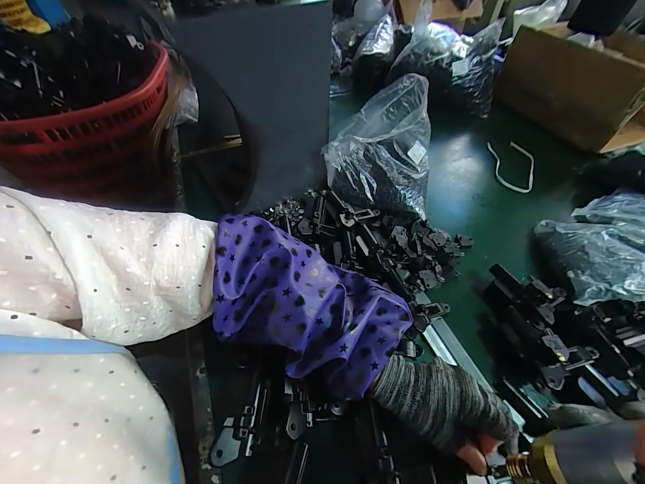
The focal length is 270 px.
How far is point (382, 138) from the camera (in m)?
0.406
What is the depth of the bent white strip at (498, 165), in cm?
60.0
